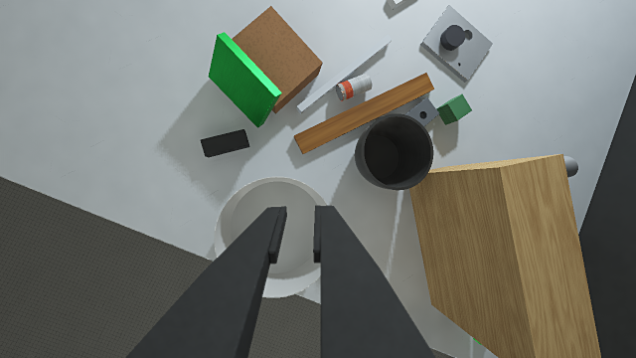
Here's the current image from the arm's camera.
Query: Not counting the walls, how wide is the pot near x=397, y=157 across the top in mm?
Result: 95
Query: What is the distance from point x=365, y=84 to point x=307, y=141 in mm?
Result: 123
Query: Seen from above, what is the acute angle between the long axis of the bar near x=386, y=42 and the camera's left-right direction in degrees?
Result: 40
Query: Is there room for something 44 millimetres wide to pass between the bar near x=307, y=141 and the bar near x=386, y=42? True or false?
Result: False
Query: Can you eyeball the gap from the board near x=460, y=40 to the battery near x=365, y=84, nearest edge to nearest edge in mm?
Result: 118
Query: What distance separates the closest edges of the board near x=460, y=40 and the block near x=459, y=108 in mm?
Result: 42
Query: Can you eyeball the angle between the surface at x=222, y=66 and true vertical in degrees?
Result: 30
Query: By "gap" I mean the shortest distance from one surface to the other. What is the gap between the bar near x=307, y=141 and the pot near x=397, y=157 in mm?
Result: 15
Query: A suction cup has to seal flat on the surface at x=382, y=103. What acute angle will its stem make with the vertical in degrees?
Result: 0
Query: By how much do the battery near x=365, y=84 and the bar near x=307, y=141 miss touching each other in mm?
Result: 13
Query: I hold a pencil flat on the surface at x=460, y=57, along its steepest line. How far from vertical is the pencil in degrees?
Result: 90
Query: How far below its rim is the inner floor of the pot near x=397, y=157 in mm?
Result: 70
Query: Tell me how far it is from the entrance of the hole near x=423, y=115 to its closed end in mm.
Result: 8
